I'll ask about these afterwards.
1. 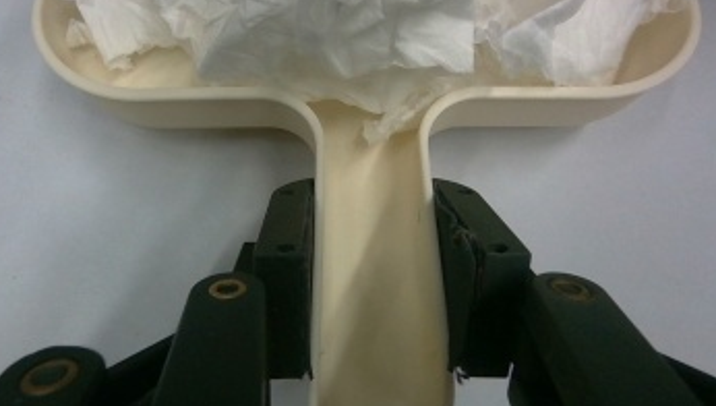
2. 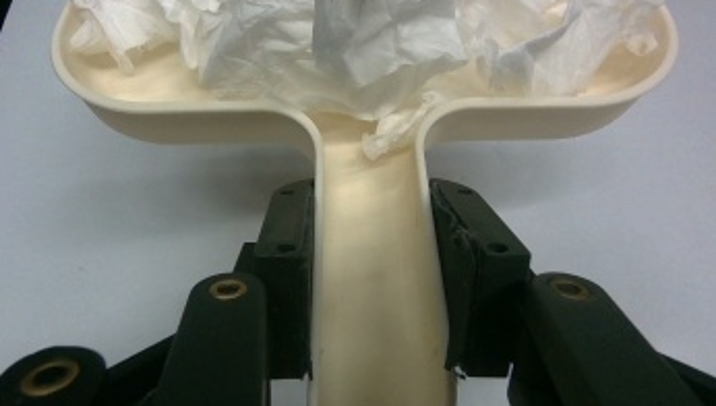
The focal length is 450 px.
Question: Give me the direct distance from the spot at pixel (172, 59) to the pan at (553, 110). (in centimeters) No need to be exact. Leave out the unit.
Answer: 10

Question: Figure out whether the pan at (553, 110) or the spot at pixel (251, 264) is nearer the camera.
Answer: spot at pixel (251, 264)

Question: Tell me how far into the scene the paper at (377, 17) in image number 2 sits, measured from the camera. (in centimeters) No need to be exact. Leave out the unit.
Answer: 11

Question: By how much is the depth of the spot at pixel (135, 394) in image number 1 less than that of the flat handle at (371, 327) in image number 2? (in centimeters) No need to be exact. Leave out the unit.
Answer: 3

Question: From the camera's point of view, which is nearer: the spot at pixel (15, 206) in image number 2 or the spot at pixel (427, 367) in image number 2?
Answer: spot at pixel (427, 367) in image number 2

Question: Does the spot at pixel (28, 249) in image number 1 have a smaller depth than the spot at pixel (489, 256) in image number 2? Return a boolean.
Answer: False

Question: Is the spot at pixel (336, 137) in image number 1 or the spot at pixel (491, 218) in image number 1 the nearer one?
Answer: spot at pixel (491, 218) in image number 1

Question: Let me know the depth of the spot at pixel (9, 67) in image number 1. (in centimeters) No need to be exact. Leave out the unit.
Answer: 14

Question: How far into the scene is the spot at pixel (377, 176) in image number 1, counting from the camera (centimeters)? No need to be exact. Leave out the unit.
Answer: 10

